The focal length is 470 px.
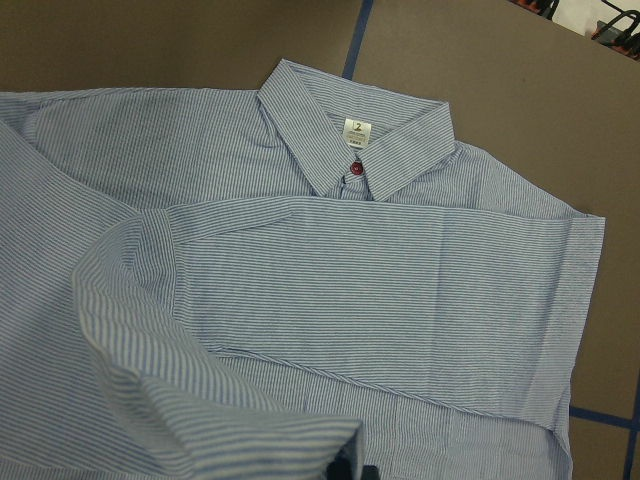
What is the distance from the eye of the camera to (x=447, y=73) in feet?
1.532

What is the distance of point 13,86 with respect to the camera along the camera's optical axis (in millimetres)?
365

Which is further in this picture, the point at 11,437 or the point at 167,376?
the point at 11,437

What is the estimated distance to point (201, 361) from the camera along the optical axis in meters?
0.208

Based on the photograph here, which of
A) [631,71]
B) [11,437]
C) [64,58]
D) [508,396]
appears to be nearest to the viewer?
[11,437]

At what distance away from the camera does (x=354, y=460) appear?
0.507 ft

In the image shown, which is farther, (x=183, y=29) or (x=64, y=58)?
(x=183, y=29)

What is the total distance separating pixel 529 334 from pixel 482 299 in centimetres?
6.2

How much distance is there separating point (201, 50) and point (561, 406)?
479mm

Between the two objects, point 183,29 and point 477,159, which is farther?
point 477,159

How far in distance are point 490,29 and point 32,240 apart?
0.474m

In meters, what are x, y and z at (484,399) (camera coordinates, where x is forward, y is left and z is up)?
(0.444, -0.157, -0.150)

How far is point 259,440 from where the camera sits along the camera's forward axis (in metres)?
0.152

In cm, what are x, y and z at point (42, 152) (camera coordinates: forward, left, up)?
(36.5, 21.9, 7.1)

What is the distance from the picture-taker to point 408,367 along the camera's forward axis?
428mm

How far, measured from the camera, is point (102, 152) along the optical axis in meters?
0.377

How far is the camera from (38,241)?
0.359 meters

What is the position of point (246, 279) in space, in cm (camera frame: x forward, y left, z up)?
(39.6, 6.3, -3.1)

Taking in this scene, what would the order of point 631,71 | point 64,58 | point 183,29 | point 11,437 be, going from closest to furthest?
point 11,437
point 64,58
point 183,29
point 631,71

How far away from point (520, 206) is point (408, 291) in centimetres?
15.4

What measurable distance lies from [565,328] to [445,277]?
143mm

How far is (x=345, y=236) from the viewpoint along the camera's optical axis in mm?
422

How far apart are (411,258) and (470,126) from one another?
0.150m
